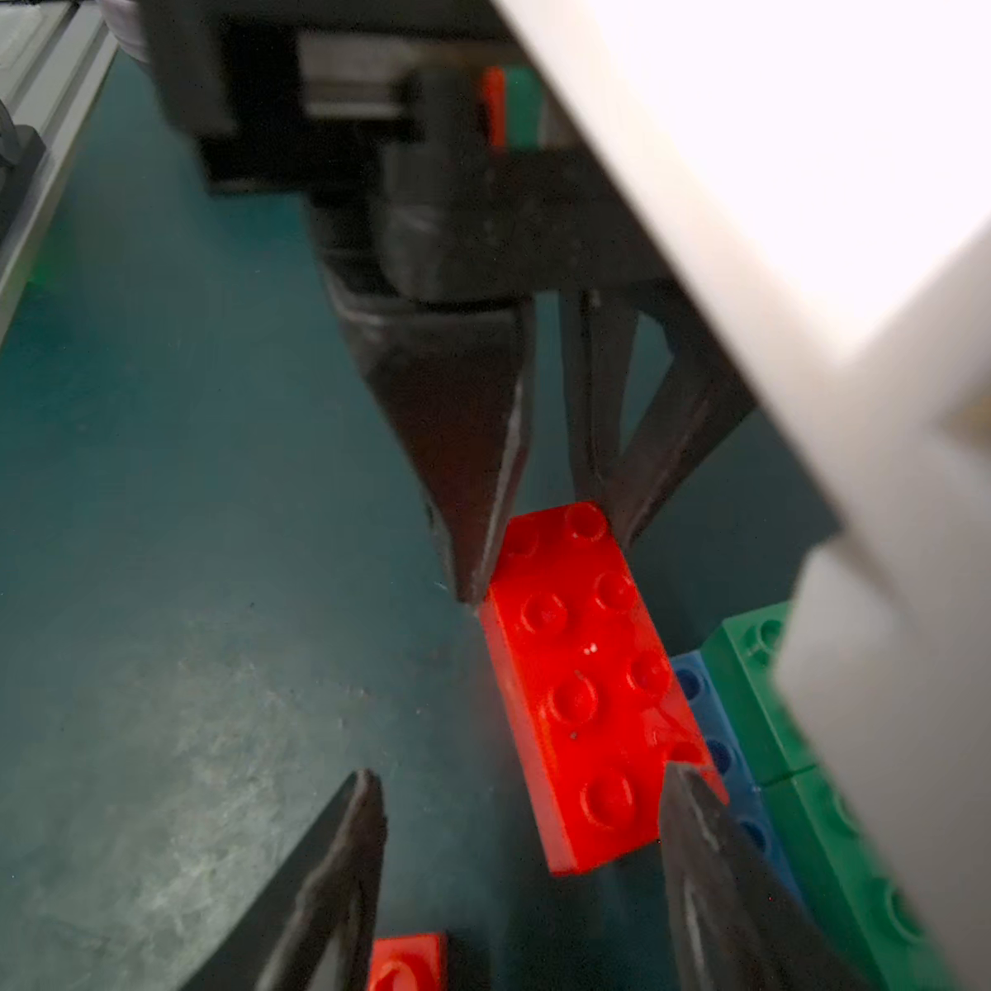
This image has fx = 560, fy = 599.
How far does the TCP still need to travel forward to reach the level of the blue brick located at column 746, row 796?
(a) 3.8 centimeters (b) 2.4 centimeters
(b)
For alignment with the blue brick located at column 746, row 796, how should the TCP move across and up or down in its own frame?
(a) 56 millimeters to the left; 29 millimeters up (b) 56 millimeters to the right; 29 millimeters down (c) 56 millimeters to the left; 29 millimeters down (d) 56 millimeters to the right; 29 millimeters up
(b)
